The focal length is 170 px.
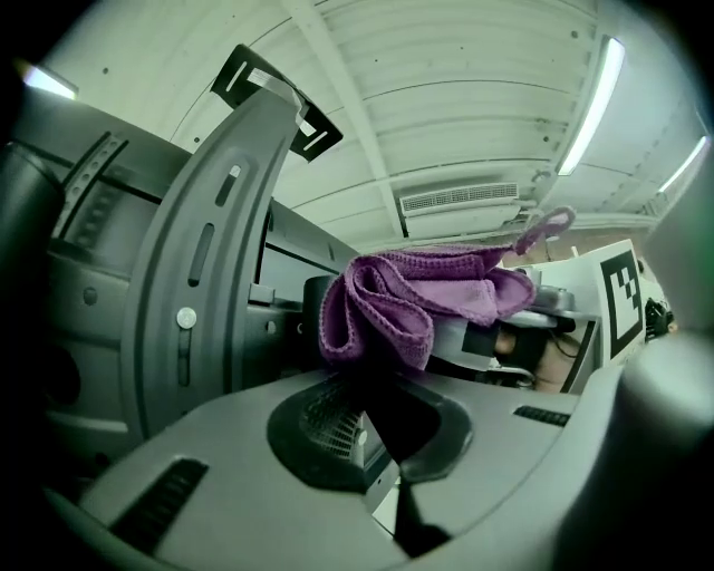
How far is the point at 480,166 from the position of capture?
112.8 centimetres

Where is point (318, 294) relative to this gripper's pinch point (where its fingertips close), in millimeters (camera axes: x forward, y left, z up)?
(22, 39, 44)

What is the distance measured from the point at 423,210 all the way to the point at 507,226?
4.207 feet

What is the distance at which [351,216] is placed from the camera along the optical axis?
214.9 cm

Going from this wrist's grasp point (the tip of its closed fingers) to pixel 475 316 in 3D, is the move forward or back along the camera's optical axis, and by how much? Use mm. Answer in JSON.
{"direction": "back", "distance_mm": 51}

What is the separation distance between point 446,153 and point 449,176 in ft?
1.002

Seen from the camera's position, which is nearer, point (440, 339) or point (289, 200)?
point (440, 339)

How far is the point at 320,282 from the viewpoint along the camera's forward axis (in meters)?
0.134

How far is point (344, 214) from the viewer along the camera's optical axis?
2100 millimetres

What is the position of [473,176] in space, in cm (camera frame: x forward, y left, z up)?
(139.8, -122.3, 112.1)

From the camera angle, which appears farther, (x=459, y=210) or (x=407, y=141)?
(x=459, y=210)

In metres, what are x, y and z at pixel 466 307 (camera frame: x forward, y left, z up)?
(0.063, -0.045, -0.010)

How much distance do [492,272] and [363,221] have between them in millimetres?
2320

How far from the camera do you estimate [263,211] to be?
12.8cm

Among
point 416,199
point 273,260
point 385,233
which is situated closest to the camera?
point 273,260

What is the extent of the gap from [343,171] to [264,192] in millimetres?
1654

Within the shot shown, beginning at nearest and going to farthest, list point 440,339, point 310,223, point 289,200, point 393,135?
point 440,339 < point 310,223 < point 393,135 < point 289,200

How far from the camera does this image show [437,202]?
5.000ft

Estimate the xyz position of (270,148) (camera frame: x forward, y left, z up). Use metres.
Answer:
(0.135, 0.089, 0.138)

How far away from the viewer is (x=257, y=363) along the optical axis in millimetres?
107

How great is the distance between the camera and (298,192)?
1.675 metres

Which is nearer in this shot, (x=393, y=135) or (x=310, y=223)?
(x=310, y=223)

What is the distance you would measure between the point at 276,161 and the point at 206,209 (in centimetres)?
9.4

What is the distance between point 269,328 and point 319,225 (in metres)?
2.409

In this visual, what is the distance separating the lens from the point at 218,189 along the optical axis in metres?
0.094

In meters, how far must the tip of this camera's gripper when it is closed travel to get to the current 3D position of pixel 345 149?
1.643

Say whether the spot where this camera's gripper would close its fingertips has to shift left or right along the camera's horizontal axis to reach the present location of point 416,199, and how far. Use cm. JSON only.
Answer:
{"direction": "right", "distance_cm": 58.9}
